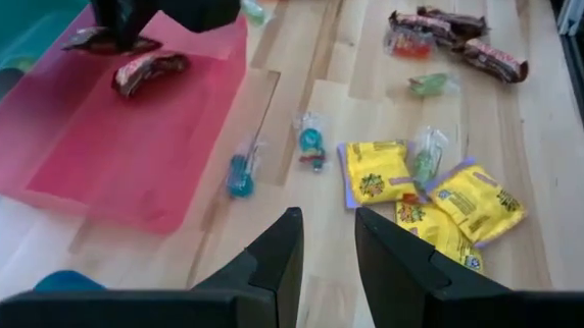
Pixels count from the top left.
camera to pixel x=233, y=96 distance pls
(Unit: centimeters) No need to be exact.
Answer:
Its depth is about 39 centimeters.
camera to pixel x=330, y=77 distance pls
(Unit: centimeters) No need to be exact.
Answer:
Its depth is about 41 centimeters.
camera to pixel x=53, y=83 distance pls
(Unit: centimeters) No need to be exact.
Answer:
Its depth is about 35 centimeters.
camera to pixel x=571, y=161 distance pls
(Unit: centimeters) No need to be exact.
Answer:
Its depth is about 35 centimeters.
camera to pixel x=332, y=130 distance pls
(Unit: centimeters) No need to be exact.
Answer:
Its depth is about 37 centimeters.
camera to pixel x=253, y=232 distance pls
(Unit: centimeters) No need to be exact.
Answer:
Its depth is about 31 centimeters.
